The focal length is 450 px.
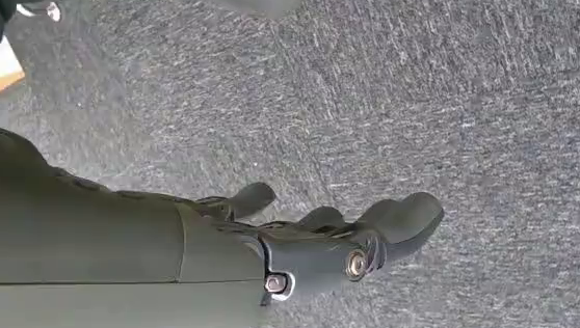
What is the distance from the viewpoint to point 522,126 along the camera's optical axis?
0.60m

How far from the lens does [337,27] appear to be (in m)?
0.71

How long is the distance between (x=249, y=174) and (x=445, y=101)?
18.68 inches

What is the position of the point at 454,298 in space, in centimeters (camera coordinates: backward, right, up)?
(-80.8, 30.0, -24.5)

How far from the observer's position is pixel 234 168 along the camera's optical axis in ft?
3.33

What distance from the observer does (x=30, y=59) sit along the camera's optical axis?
136.7 centimetres

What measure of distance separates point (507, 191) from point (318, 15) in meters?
0.40

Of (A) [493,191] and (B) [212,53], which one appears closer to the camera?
(A) [493,191]

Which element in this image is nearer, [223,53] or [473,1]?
[473,1]

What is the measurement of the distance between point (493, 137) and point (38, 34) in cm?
122.8

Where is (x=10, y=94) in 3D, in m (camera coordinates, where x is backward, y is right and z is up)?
(-1.559, -0.940, 0.235)

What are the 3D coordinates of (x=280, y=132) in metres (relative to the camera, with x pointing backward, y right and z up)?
(-0.885, -0.018, 0.063)

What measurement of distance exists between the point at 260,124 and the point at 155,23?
322 millimetres

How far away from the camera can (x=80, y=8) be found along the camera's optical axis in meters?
1.10

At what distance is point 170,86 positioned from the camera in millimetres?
1023

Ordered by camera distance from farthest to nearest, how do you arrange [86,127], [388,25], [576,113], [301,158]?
1. [86,127]
2. [301,158]
3. [388,25]
4. [576,113]

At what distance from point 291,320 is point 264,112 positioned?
1.814ft

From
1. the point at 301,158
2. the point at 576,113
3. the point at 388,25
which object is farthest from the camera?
the point at 301,158

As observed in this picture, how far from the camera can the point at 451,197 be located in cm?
72.2

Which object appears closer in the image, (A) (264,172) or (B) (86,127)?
(A) (264,172)

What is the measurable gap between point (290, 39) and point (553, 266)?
0.56 meters

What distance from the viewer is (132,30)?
1020mm

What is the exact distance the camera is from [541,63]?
556 millimetres
